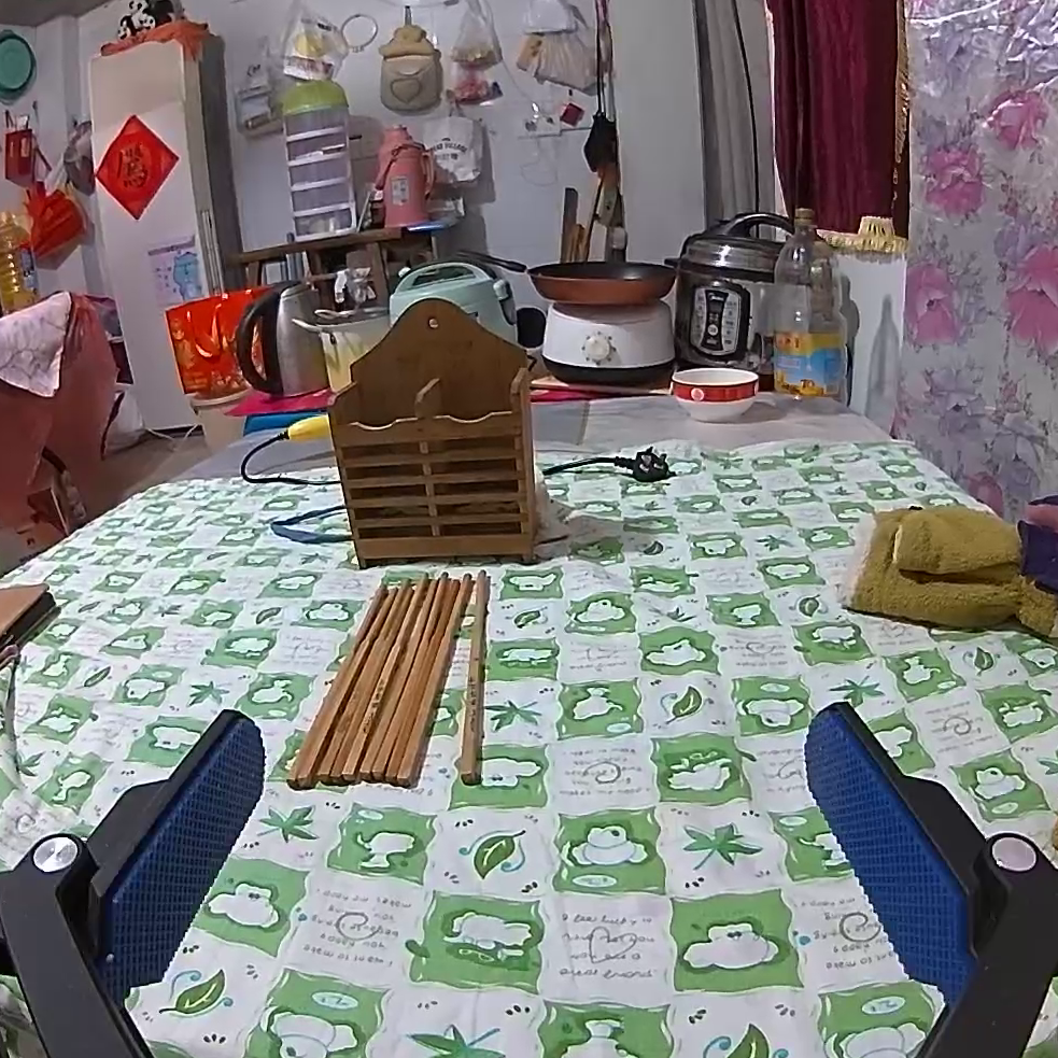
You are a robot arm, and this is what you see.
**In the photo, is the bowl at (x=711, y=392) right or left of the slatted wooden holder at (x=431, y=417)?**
Right.

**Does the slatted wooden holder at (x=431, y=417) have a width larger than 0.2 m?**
No.

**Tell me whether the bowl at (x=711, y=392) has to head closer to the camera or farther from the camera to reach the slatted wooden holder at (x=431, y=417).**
Closer.

